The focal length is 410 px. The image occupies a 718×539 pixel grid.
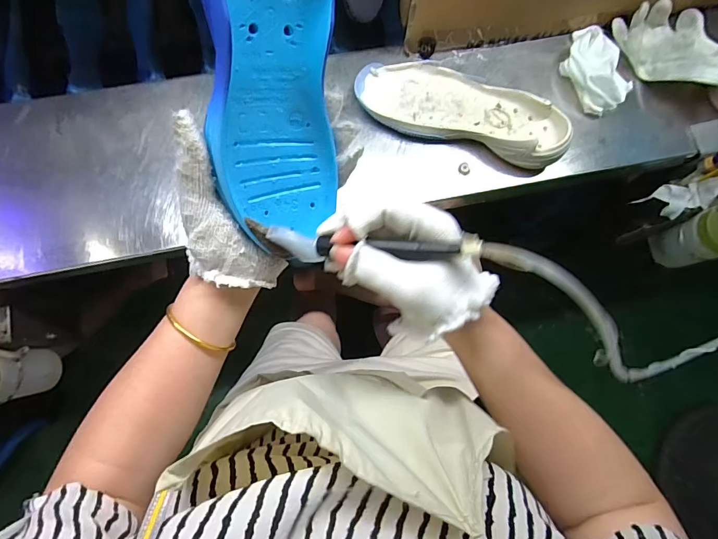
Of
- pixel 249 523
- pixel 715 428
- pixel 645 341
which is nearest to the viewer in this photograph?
pixel 249 523

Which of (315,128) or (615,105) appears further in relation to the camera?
(615,105)

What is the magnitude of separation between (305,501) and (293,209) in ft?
0.659

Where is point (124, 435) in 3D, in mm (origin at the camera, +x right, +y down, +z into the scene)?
(-166, 118, 292)

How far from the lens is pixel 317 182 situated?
0.322m

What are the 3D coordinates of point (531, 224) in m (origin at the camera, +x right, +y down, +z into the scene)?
(0.500, -0.130, 1.192)

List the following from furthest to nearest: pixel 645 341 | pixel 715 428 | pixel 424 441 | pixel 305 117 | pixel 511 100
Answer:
pixel 715 428
pixel 645 341
pixel 511 100
pixel 305 117
pixel 424 441

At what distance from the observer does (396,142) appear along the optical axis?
1.839ft

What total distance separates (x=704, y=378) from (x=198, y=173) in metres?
1.351

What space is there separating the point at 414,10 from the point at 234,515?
553 mm

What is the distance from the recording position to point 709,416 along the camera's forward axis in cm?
112.2

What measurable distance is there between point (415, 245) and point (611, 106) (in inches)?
19.11

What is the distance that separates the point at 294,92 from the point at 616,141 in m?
0.505

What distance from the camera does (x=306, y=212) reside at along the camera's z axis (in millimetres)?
327

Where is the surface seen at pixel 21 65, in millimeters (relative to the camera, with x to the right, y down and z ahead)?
(-511, -309, 623)

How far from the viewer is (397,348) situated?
61.6cm

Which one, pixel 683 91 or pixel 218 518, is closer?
pixel 218 518

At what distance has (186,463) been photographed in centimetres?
21.8

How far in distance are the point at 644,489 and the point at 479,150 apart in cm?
41.7

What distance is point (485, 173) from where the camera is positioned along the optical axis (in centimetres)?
56.4

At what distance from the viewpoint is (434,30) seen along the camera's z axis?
0.551m

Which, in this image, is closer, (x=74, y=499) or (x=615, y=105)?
(x=74, y=499)

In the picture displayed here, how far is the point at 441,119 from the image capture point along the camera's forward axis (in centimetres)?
55.2
